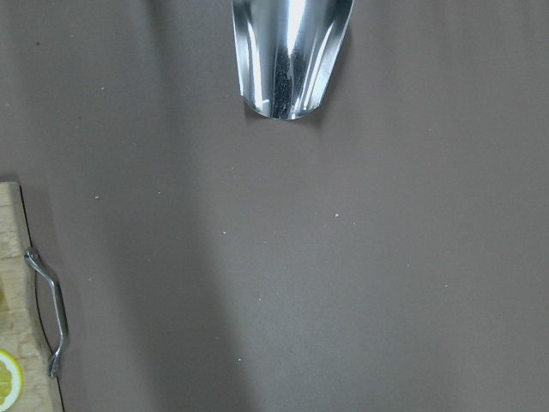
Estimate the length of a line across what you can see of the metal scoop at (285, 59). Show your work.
Actual size ≈ 8.0 cm
Edges: (237, 59), (334, 59)
Size in the image = 334 − 237 = 97 px
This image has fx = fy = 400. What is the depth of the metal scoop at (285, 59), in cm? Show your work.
Distance = focal length × actual size ÷ size in the image = 400 × 8.0 ÷ 97 = 33.0 cm
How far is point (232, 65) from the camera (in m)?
0.347
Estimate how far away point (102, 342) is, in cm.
36.1
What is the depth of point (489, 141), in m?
0.356
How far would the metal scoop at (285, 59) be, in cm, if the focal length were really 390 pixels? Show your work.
Distance = focal length × actual size ÷ size in the image = 390 × 8.0 ÷ 97 = 32.2 cm
